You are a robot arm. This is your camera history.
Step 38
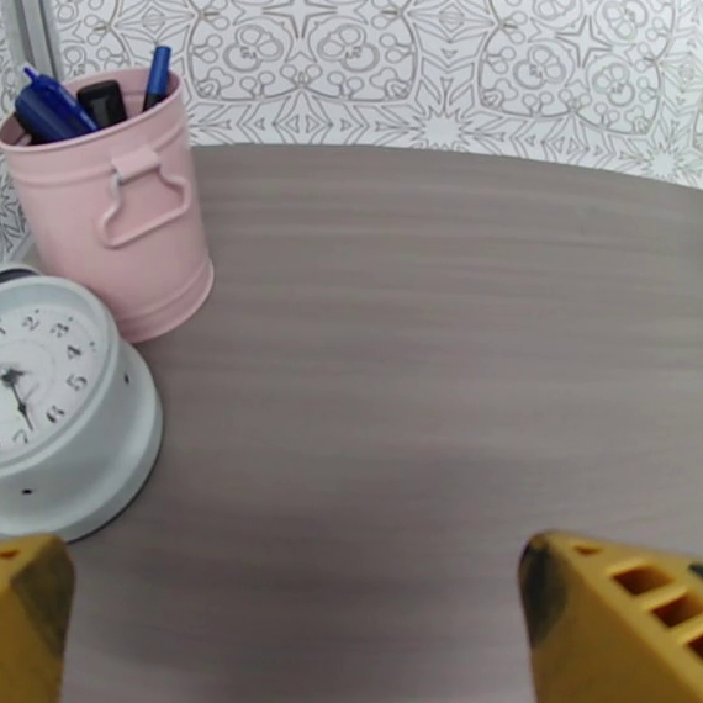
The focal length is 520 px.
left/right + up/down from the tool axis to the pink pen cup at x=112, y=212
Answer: left by 73 mm / up by 32 mm
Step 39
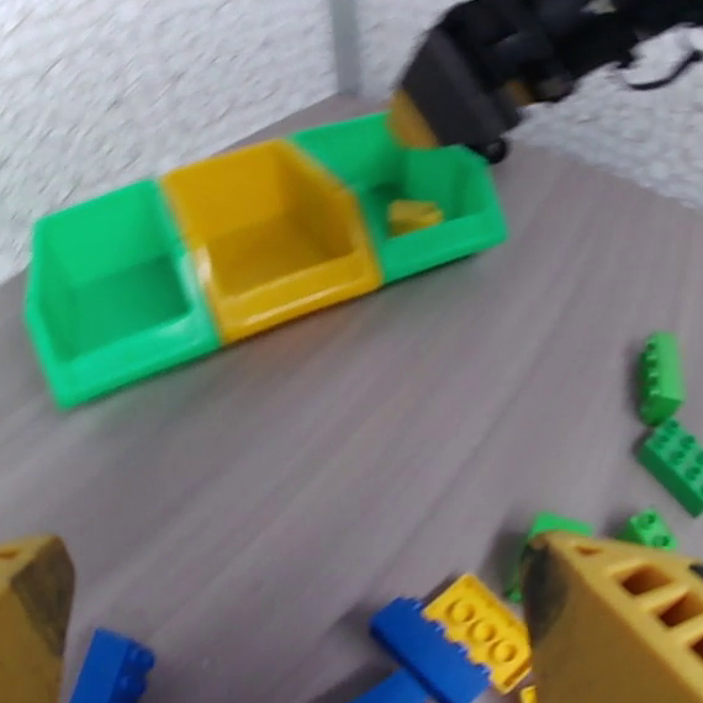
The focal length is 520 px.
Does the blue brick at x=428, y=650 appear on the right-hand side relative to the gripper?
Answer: yes
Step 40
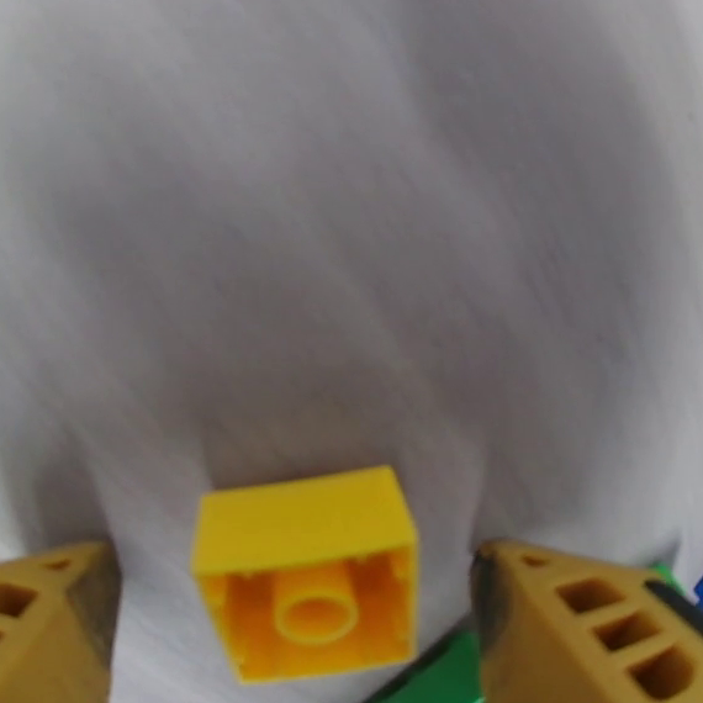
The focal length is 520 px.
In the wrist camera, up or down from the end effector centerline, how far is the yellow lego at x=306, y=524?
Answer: up by 24 mm
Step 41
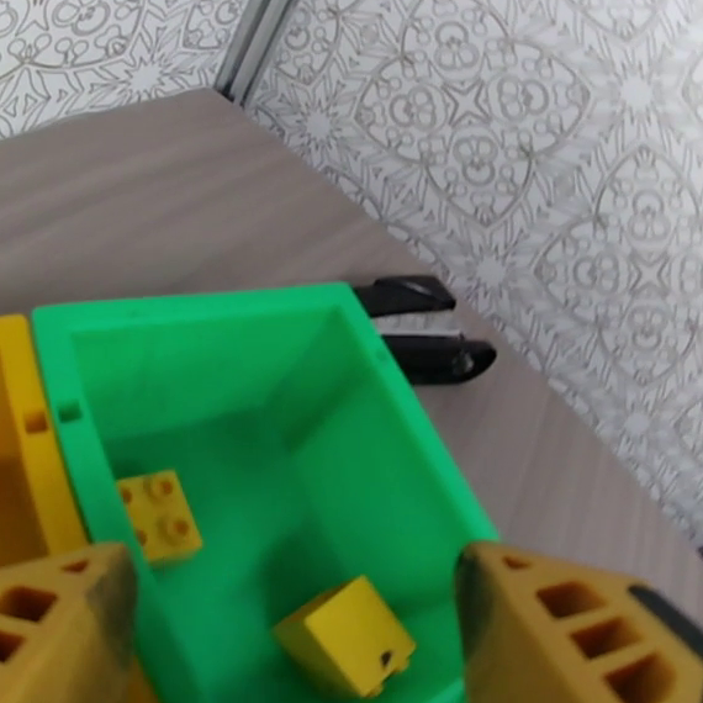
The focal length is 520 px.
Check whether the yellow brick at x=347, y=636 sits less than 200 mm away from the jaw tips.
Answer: yes
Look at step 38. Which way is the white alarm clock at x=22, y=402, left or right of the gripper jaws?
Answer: left
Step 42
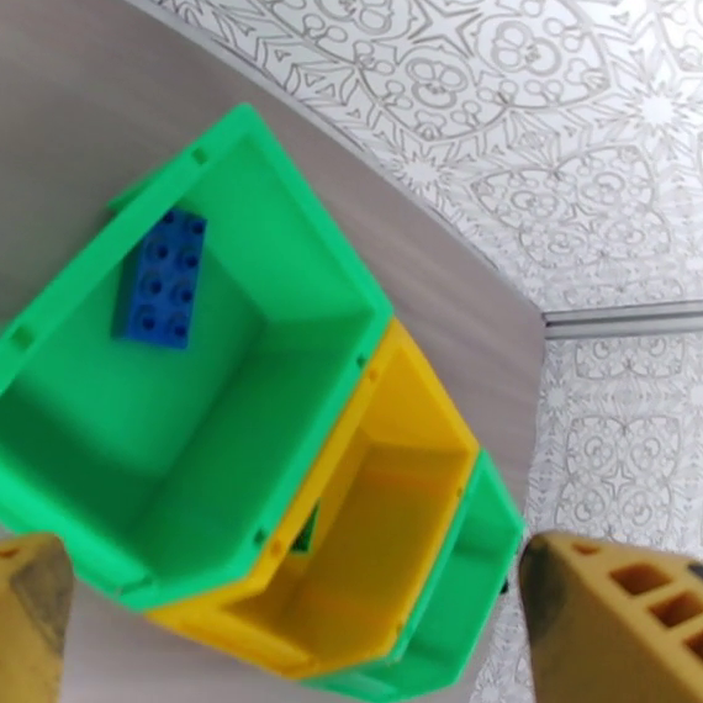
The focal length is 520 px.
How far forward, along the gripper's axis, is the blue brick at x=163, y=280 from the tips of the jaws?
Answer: 152 mm
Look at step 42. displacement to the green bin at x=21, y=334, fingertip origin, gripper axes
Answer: left by 77 mm / up by 20 mm / forward by 59 mm
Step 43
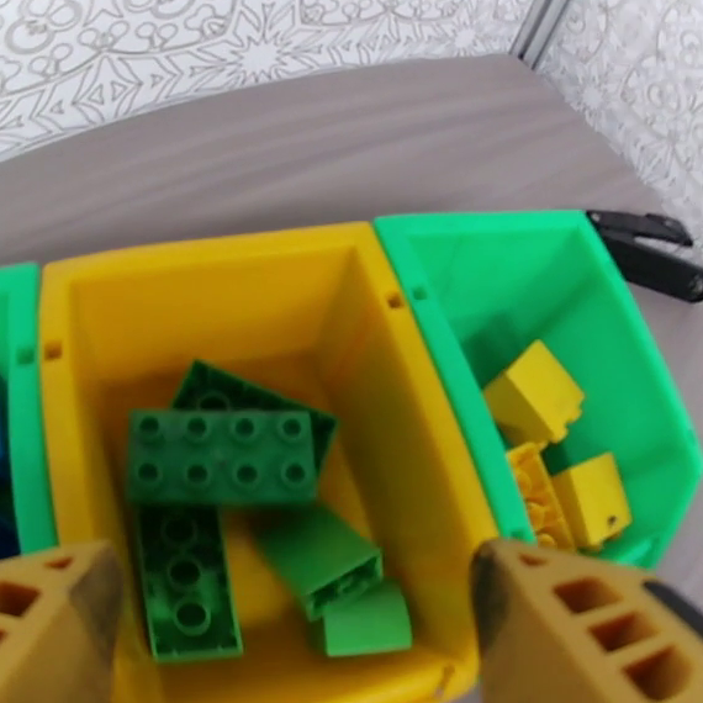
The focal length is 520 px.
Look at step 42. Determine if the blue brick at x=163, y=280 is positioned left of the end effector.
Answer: yes
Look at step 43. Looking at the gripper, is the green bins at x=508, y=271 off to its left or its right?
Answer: right
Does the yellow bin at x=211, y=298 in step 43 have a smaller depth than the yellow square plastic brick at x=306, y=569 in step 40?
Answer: no
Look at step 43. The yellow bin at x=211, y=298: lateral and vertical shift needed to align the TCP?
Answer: left by 28 mm / up by 6 mm
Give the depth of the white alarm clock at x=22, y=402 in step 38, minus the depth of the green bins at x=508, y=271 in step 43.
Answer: -51 mm
